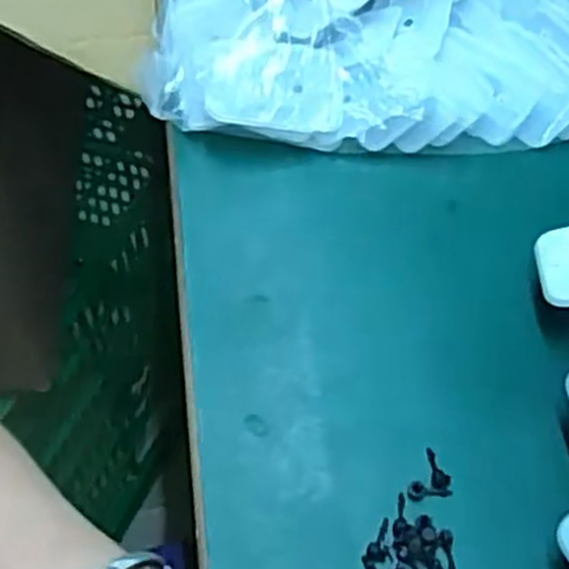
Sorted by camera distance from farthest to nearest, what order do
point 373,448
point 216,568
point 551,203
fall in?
point 551,203 > point 373,448 > point 216,568

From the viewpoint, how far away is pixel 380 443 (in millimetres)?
348

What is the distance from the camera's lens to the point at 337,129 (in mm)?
442

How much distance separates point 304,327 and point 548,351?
11.0cm

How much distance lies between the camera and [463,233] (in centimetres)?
41.9

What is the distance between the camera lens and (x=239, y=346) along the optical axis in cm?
37.6

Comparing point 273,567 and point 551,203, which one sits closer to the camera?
point 273,567

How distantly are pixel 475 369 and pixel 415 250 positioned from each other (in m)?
0.07

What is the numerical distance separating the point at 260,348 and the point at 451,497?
0.10m

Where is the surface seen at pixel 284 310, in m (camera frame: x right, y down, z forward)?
(0.001, 0.012, 0.387)

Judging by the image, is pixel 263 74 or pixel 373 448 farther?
pixel 263 74

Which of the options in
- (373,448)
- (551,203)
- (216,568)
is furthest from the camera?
(551,203)

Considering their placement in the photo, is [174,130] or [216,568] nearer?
[216,568]

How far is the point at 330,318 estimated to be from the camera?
38.7cm

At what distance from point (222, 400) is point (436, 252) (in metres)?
0.13

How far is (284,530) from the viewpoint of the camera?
0.32 metres

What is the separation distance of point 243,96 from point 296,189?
53mm

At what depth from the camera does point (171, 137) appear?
1.454ft

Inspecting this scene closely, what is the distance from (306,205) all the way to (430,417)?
13.0 cm

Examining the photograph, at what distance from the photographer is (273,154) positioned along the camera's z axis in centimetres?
45.1

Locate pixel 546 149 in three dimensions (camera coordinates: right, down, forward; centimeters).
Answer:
(13.8, -7.1, 44.7)

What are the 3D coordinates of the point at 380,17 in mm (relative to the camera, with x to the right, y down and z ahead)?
(52, -142, 463)

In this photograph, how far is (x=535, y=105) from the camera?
448mm
